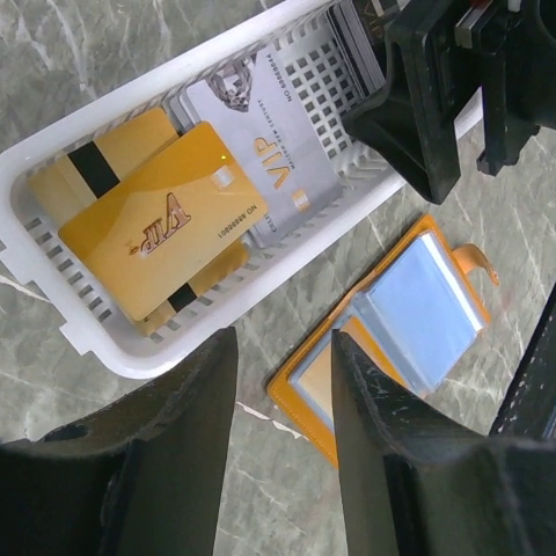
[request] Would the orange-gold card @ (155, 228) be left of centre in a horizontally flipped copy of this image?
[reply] no
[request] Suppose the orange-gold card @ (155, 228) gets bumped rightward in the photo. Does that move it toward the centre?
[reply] yes
